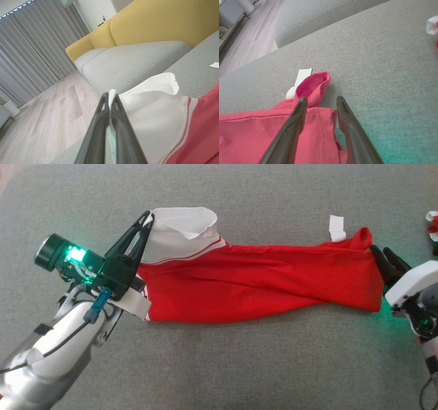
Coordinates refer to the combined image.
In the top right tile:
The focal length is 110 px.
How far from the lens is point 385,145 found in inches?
3.80

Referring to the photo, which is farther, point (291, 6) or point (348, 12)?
point (291, 6)

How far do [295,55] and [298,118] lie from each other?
179mm

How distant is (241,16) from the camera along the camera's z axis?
2.239 metres

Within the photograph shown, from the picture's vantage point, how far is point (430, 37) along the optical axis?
13.8 cm

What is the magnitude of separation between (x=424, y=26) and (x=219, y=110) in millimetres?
416

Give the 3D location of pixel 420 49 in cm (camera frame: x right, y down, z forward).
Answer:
(10.3, -3.7, 13.4)

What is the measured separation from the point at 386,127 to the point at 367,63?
81 mm

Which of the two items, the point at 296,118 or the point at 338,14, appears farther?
the point at 338,14

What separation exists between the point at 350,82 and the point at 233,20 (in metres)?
2.856

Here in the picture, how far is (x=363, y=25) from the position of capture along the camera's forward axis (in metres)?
0.200

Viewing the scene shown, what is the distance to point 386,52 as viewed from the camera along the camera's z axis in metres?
0.148

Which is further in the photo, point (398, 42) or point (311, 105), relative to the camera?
point (398, 42)

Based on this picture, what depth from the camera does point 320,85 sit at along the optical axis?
0.125 metres

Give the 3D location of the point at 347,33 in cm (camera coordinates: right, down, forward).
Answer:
(3.2, -8.5, 20.6)

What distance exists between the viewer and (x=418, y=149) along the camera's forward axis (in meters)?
0.088

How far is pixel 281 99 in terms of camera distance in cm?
17.2

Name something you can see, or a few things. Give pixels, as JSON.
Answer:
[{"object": "garment", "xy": [231, 136]}]
